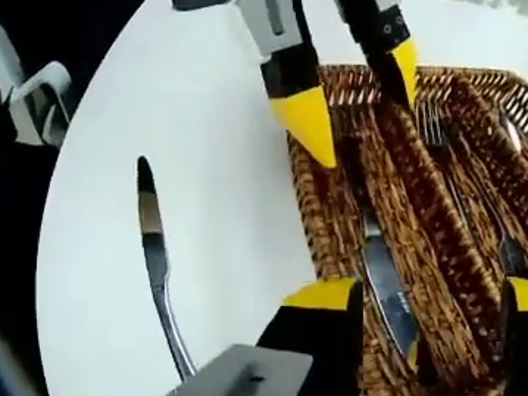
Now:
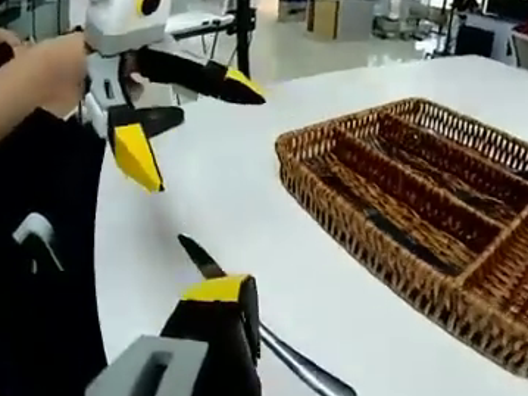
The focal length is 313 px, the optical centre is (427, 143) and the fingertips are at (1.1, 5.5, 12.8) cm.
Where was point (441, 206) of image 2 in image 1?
[467, 273]
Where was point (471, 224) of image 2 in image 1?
[492, 318]
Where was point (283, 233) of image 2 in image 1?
[251, 207]
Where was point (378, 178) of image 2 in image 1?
[410, 180]
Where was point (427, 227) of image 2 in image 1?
[438, 285]
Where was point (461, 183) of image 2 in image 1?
[516, 225]
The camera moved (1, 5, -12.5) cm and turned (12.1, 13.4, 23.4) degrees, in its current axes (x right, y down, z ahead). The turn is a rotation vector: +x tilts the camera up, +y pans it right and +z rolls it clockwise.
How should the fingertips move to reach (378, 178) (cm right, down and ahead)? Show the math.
Same point in image 1: (410, 180)
Lens distortion: small
Corrected for the turn = (410, 180) rotated by (-12.1, -13.4, -23.4) degrees = (365, 271)
Parallax in y = 271 - 178 = 93 px
Pixels from centre = 271 - 143 = 128 px
Depth = (focal length * move down - pixels from centre * move ahead) / parallax = (313 * 5 - 128 * (-12.5)) / 93 = (1565 - (-1600)) / 93 = 3165 / 93 = 34.0 cm
Right of the camera = (x - centre x) * depth / focal length = (378 - 427) * 34.0 / 313 = -5.3 cm
Down from the camera = (y - centre y) * depth / focal length = (178 - 143) * 34.0 / 313 = 3.8 cm
Offset = (right, down, depth) - fingertips = (-5.3, 3.8, 34.0) - (1.1, 5.5, 12.8) = (-6.4, -1.7, 21.2) cm
Between the fingers? no
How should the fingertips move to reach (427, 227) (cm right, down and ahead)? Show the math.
Same point in image 1: (438, 285)
Lens distortion: large, but it has little effect on this depth
Corrected for the turn = (438, 285) rotated by (-12.1, -13.4, -23.4) degrees = (440, 369)
Parallax in y = 369 - 227 = 142 px
Pixels from centre = 369 - 143 = 226 px
Depth = (focal length * move down - pixels from centre * move ahead) / parallax = (313 * 5 - 226 * (-12.5)) / 142 = (1565 - (-2825)) / 142 = 4390 / 142 = 30.9 cm
Right of the camera = (x - centre x) * depth / focal length = (427 - 427) * 30.9 / 313 = 0.0 cm
Down from the camera = (y - centre y) * depth / focal length = (227 - 143) * 30.9 / 313 = 8.3 cm
Offset = (right, down, depth) - fingertips = (0.0, 8.3, 30.9) - (1.1, 5.5, 12.8) = (-1.1, 2.8, 18.1) cm
Between the fingers? no
